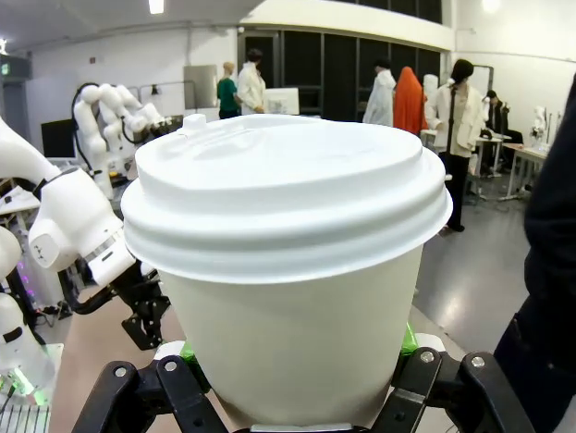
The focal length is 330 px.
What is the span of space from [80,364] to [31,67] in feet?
20.587

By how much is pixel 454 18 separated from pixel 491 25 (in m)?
1.205

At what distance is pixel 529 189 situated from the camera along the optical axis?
13.626 feet

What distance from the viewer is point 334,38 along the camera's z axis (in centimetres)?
586.3

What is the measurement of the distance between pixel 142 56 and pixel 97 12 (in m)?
1.599

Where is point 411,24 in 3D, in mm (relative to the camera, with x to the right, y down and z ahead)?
(2656, -4136, 6094)

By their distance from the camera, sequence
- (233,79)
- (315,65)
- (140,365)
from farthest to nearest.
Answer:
(315,65) → (233,79) → (140,365)

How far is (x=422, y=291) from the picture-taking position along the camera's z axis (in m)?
2.415

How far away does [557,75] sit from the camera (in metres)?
4.063

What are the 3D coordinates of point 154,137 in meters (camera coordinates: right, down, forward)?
(-0.863, -0.516, 2.034)

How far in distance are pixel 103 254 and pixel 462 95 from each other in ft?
9.976

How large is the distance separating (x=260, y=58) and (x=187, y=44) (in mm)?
2219

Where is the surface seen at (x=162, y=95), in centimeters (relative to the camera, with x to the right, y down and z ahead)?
(-218.7, -211.2, 535.1)

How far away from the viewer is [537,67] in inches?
175.17

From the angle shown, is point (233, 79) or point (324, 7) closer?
point (233, 79)

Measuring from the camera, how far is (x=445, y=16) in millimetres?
6270

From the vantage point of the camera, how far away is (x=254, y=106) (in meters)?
3.950

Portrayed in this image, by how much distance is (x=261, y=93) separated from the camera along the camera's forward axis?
4.004m

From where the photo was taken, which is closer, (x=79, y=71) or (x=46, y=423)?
(x=46, y=423)

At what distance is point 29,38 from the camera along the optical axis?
11.432ft

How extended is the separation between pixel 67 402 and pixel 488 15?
8.011 m

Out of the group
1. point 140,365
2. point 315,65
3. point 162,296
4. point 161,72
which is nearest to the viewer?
point 162,296
